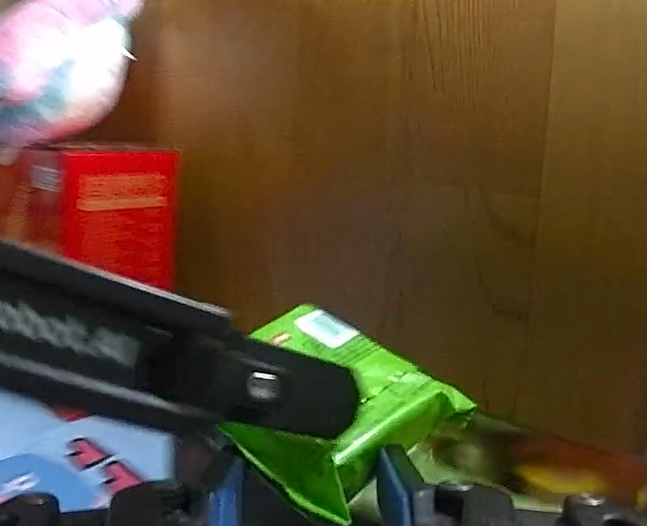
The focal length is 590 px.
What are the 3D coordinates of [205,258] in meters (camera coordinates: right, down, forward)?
(-0.096, -0.004, 0.486)

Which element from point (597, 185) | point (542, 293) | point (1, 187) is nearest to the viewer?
point (597, 185)

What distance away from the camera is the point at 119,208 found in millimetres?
411

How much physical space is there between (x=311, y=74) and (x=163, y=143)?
158 mm

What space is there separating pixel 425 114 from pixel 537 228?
0.099 m

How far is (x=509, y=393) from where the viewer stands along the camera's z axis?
1.240ft

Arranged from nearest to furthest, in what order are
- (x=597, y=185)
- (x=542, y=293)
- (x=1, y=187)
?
(x=597, y=185) → (x=542, y=293) → (x=1, y=187)

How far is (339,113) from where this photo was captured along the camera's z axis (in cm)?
40.2

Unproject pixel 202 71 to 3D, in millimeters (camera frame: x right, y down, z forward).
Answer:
(-97, -158, 465)

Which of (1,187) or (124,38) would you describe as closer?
(1,187)

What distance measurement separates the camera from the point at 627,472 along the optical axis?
250 millimetres

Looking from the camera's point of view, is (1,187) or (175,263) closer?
(1,187)

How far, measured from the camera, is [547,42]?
0.320 metres

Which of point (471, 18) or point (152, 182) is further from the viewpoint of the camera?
point (152, 182)

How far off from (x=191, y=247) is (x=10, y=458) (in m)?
0.227

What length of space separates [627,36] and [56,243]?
0.387 m

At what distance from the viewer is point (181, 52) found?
0.476 m

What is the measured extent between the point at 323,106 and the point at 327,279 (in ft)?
0.402

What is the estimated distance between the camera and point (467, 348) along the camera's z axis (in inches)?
15.19

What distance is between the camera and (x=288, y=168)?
1.412 feet

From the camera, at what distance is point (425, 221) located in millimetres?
382

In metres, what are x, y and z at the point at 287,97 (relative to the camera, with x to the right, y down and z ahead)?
(-0.025, -0.120, 0.423)

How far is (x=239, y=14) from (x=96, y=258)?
21.6cm
